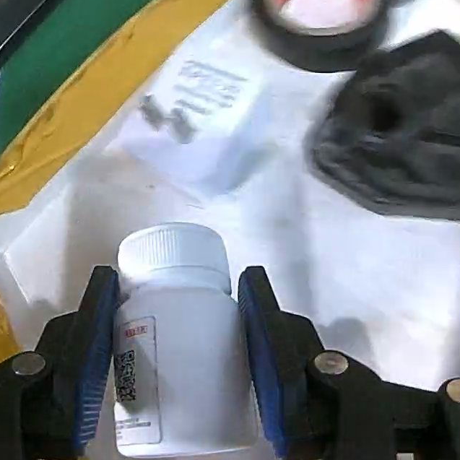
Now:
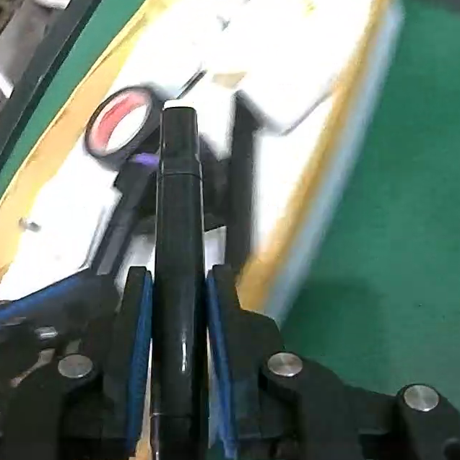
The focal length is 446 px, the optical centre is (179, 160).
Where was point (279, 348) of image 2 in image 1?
on the gripper
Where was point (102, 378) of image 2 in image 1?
on the gripper
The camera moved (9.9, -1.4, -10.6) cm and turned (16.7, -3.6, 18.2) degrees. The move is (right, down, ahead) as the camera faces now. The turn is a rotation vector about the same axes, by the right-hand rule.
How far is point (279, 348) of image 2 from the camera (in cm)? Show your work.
Same point in image 1: it moves with the camera, so can't triangulate
Estimated depth ≈ 8.4 cm
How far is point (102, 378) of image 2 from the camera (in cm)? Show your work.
Same point in image 1: it moves with the camera, so can't triangulate
Estimated depth ≈ 7.6 cm
